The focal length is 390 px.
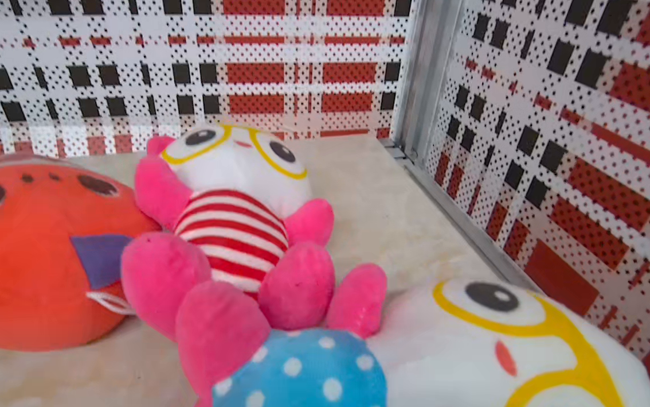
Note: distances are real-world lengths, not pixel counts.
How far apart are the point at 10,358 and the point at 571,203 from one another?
427 mm

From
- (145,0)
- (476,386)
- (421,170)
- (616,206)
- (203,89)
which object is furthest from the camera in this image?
(421,170)

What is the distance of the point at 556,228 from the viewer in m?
0.358

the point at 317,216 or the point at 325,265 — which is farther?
the point at 317,216

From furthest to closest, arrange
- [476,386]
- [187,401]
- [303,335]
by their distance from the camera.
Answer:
[187,401], [303,335], [476,386]

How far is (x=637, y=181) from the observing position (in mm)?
296

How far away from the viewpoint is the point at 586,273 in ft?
1.095

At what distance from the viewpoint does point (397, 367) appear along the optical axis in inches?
6.09

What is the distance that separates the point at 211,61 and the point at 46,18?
168mm

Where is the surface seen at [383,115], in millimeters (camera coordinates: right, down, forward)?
(76, -107, 539)

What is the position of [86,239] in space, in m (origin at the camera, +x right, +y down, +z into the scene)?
(-0.124, 0.018, 0.189)

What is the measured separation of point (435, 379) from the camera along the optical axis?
0.146m

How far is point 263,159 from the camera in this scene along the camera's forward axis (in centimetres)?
27.4

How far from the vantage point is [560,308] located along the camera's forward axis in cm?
17.3

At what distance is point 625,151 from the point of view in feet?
0.993

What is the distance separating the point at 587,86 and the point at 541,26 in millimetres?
69

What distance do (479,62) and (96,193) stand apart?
38.8 cm

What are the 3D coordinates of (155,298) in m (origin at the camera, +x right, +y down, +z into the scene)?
(-0.082, 0.043, 0.177)

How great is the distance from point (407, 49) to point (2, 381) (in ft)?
1.632

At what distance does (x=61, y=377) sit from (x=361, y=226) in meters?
0.252

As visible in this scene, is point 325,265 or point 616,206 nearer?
point 325,265

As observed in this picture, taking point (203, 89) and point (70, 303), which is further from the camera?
point (203, 89)

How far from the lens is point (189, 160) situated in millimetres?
254
